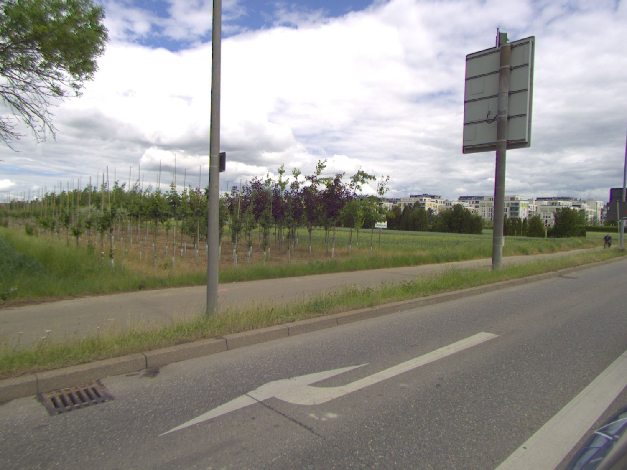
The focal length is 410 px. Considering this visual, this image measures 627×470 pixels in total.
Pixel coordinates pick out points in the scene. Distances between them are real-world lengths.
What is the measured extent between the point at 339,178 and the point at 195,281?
1713 centimetres

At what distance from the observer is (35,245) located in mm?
17483

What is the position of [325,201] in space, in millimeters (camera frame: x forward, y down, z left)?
(24631, -1926, -684)

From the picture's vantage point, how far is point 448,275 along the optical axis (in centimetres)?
1063

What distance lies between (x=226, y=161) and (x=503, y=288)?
765cm

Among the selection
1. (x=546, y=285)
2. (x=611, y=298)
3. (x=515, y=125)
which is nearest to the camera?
(x=611, y=298)

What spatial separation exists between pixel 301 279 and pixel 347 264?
14.1 feet

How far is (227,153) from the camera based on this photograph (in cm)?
642

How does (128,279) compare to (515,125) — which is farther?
(515,125)

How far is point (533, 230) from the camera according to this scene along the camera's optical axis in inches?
2654

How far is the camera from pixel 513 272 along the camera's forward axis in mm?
12314

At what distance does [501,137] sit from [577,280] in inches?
192

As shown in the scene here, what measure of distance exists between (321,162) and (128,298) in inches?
833

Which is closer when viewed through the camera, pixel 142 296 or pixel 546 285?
pixel 142 296

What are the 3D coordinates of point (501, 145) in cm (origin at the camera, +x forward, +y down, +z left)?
(1438, -288, -620)

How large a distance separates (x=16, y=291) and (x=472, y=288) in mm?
10528

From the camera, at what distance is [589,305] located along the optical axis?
28.5 feet

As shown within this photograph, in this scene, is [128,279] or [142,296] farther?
[128,279]

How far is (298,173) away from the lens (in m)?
30.8

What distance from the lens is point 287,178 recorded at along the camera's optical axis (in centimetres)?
3195

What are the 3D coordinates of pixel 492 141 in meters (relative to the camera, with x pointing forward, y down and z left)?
(14.94, -3.12, -6.12)

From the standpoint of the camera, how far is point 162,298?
10.00 m

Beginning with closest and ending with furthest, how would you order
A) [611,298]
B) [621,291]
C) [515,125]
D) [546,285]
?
[611,298]
[621,291]
[546,285]
[515,125]
